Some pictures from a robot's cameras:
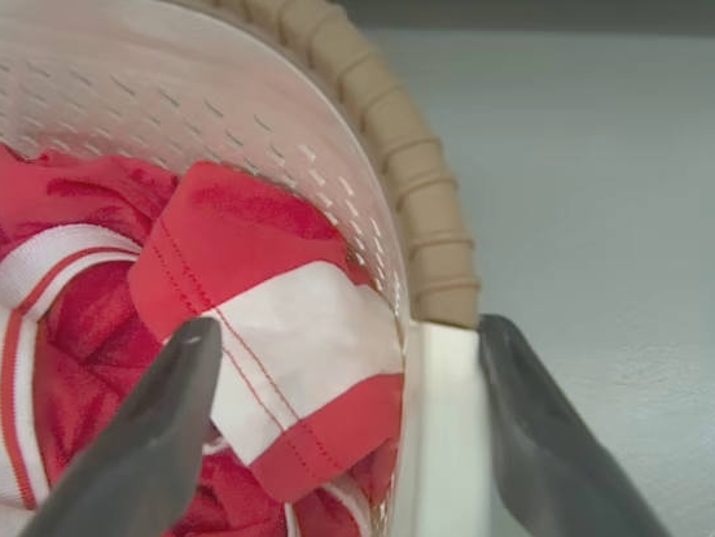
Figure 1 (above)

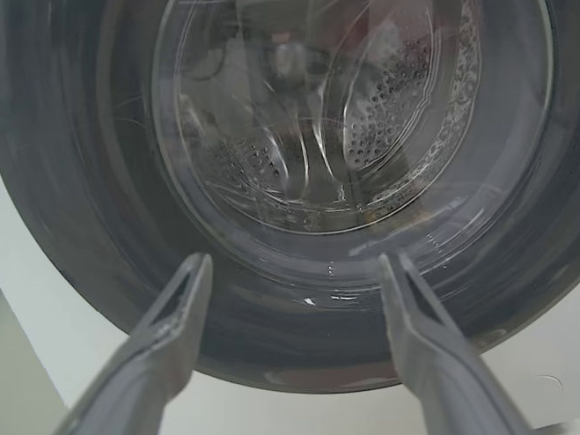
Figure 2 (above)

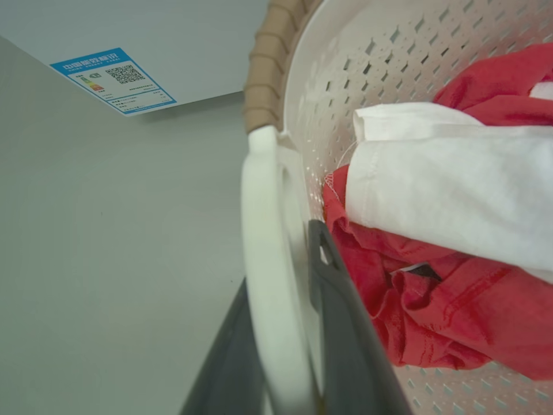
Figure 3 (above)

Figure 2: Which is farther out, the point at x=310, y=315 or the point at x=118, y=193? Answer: the point at x=310, y=315
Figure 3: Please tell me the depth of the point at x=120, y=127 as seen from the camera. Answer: 0.280m
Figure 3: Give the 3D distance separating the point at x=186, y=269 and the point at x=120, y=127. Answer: 0.153m
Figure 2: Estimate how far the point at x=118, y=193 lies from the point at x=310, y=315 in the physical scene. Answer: 0.196m
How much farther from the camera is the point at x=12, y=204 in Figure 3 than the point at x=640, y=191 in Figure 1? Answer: 0.039m
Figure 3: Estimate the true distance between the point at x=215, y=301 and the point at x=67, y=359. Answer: 0.148m
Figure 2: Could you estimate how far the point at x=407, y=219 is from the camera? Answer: 0.420m
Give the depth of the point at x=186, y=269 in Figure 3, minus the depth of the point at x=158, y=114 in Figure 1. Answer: 0.065m
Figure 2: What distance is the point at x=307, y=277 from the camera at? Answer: 0.397m
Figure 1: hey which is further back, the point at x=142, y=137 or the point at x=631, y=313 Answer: the point at x=631, y=313
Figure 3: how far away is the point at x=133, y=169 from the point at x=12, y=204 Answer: 0.128m
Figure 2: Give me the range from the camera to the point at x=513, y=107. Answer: 0.372m
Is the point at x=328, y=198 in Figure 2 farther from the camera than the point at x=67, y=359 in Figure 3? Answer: yes
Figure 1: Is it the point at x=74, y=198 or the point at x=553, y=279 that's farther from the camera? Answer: the point at x=553, y=279
